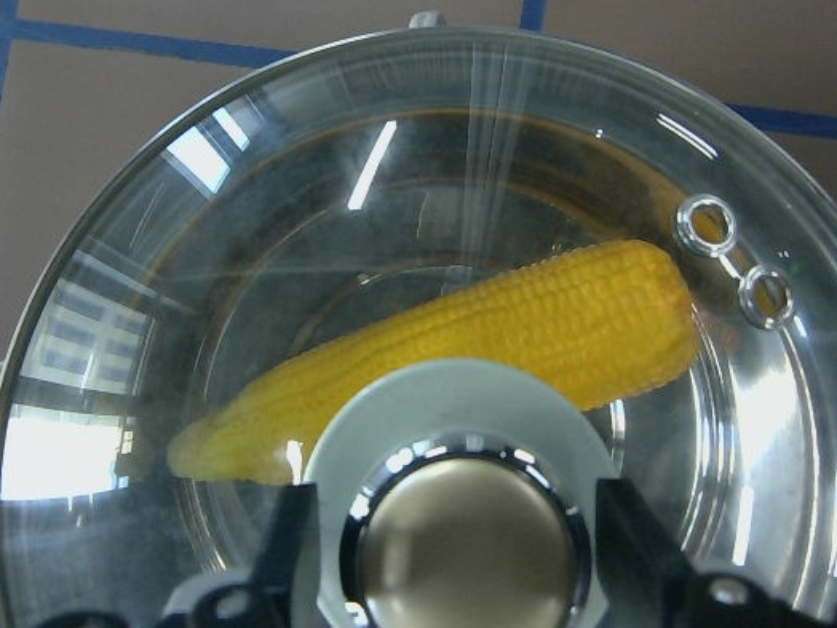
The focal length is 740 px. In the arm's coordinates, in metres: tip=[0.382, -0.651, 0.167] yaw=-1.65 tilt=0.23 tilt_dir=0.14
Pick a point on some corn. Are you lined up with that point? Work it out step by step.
Corn: at (593, 320)
Where the gripper would land: (455, 517)
Offset right in the image ≈ 0.045 m
Offset up in the image ≈ 0.044 m
Image right, in the arm's axes = (cos(yaw), sin(yaw)) = (cos(-1.65), sin(-1.65)) = (-0.079, -0.997)
Image up, in the arm's axes = (-sin(yaw), cos(yaw)) = (0.997, -0.079)
Move = offset right × image right + offset up × image up = 0.045 × (-0.079, -0.997) + 0.044 × (0.997, -0.079) = (0.040, -0.048) m
New position = tip + move = (0.382, -0.651) + (0.040, -0.048) = (0.422, -0.699) m
Distance to move = √(0.040² + (-0.048)²) = 0.062 m
Lined up (within 0.02 m)? 0.062 ≥ 0.02, so no
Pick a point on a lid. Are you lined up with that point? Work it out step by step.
Lid: at (184, 301)
Where the gripper would land: (455, 517)
Offset right in the image ≈ -0.082 m
Offset up in the image ≈ 0.052 m
Image right, in the arm's axes = (cos(yaw), sin(yaw)) = (cos(-1.65), sin(-1.65)) = (-0.079, -0.997)
Image up, in the arm's axes = (-sin(yaw), cos(yaw)) = (0.997, -0.079)
Move = offset right × image right + offset up × image up = -0.082 × (-0.079, -0.997) + 0.052 × (0.997, -0.079) = (0.058, 0.078) m
New position = tip + move = (0.382, -0.651) + (0.058, 0.078) = (0.440, -0.573) m
Distance to move = √(0.058² + 0.078²) = 0.097 m
Lined up (within 0.02 m)? 0.097 ≥ 0.02, so no
